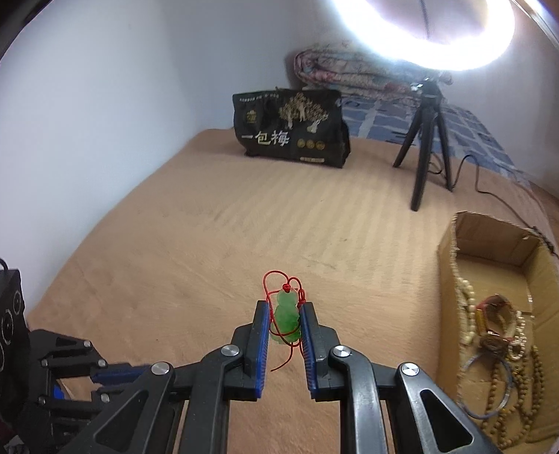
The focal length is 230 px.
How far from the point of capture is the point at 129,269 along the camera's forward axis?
0.29 meters

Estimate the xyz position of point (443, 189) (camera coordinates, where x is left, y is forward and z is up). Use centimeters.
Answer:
(-29.6, 33.0, 7.5)

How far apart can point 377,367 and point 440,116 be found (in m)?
0.36

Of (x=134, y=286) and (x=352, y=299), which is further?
(x=134, y=286)

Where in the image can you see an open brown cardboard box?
(449, 257)

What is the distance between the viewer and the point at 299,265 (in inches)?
10.10

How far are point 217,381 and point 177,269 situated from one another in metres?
0.25

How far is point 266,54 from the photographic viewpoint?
787mm

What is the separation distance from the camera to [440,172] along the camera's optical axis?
1.202 ft

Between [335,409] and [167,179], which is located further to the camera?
[167,179]

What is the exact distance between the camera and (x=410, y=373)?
0.06 m

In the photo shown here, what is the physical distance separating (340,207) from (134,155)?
51.3cm

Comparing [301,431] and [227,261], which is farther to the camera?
[227,261]

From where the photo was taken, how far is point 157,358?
0.626 feet

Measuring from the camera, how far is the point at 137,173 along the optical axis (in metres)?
0.50

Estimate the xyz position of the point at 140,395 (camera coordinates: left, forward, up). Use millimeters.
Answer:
(47, 49, -55)

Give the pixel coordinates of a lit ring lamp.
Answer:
(427, 28)

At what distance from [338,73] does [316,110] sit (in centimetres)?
76.5

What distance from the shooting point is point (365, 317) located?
197 millimetres

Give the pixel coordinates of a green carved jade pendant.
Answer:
[287,318]
